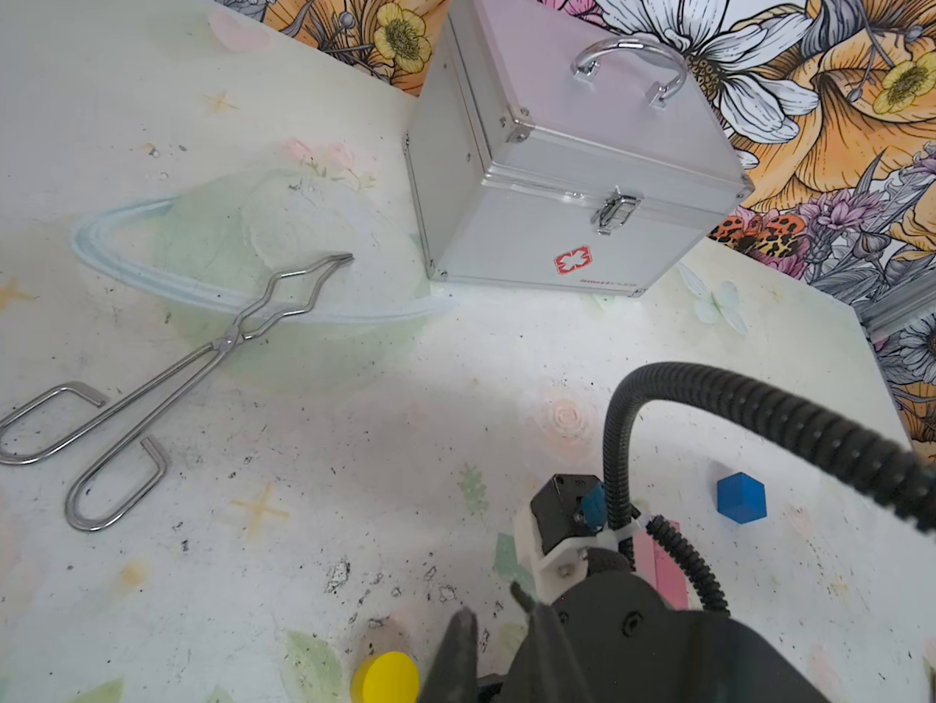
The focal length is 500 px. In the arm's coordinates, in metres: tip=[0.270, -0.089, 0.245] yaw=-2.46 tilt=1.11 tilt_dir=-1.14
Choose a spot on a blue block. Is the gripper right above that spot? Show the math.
Blue block: pixel (741, 496)
Spot straight below the gripper: (309, 689)
Gap right in the image ≈ 0.340 m
Gap up in the image ≈ 0.137 m
Image right, in the arm's axes = (cos(yaw), sin(yaw)) = (cos(-2.46), sin(-2.46)) = (-0.777, -0.630)
Image up, in the arm's axes = (-sin(yaw), cos(yaw)) = (0.630, -0.777)
Move = gap right · image right + gap up · image up = 0.340 · (-0.777, -0.630) + 0.137 · (0.630, -0.777) = (-0.178, -0.321) m
Goal = tip + move = (0.270, -0.089) + (-0.178, -0.321) = (0.092, -0.410) m
Length of the move = √((-0.178)² + (-0.321)²) = 0.367 m
Lined up (within 0.02 m)? 0.367 ≥ 0.02, so no
